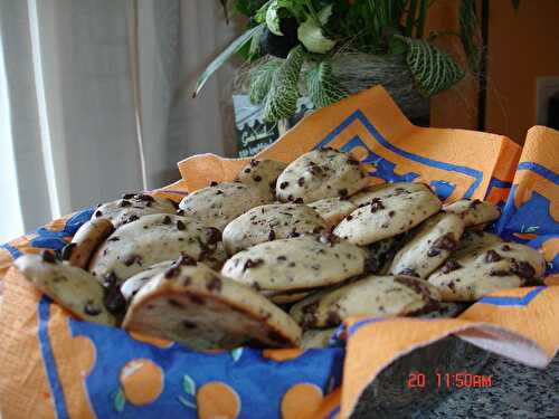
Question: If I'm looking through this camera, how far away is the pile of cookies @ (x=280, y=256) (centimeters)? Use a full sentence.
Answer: The camera sees the pile of cookies @ (x=280, y=256) at a depth of 44.9 centimeters.

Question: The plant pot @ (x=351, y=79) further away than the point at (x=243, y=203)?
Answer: yes

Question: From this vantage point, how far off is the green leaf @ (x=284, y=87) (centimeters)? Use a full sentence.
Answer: Looking through the camera, the green leaf @ (x=284, y=87) is about 67.5 centimeters away.

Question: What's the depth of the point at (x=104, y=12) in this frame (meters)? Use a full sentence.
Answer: The estimated depth of the point at (x=104, y=12) from the camera is 0.805 meters.

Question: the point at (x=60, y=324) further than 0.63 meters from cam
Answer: no

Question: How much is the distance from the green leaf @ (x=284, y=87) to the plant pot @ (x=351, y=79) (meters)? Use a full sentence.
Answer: The plant pot @ (x=351, y=79) lies at a distance from the green leaf @ (x=284, y=87) of about 0.057 meters.

